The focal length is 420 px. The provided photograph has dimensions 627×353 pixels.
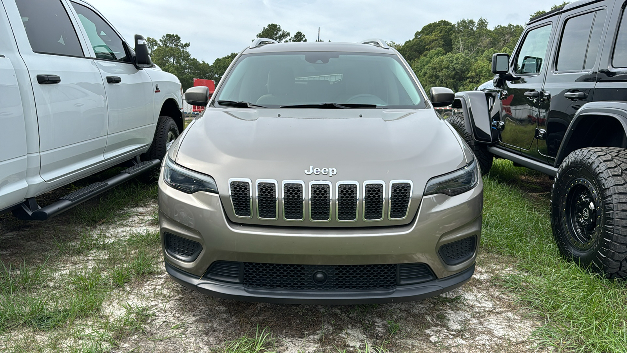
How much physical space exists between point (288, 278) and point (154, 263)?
4.55 feet

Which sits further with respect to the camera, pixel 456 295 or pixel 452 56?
pixel 452 56

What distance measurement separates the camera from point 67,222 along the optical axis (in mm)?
3799

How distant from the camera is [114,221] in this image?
12.7 feet

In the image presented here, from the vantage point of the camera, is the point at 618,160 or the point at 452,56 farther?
the point at 452,56

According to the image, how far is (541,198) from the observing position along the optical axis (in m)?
4.72

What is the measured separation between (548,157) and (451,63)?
225ft

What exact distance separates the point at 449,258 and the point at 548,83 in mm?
2421

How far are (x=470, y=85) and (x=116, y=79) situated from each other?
2562 inches

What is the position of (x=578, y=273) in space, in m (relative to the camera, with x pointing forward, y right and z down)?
(2.64, 1.65, 0.61)

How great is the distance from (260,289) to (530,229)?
2621 mm

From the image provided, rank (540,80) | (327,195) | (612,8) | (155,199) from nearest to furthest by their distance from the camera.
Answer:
1. (327,195)
2. (612,8)
3. (540,80)
4. (155,199)

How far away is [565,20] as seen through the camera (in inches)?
146

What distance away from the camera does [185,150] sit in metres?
2.26

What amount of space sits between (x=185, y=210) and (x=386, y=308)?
4.30 feet

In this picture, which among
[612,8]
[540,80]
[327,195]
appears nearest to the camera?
[327,195]

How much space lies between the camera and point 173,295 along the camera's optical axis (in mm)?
2604

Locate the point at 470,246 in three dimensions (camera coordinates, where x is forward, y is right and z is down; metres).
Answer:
(2.20, 0.81, 0.36)

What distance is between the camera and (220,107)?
2926 millimetres

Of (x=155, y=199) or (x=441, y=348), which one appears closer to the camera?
(x=441, y=348)

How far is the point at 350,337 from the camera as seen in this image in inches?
86.7

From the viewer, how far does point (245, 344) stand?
211cm

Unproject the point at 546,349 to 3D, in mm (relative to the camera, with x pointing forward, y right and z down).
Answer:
(2102, 1157, 857)
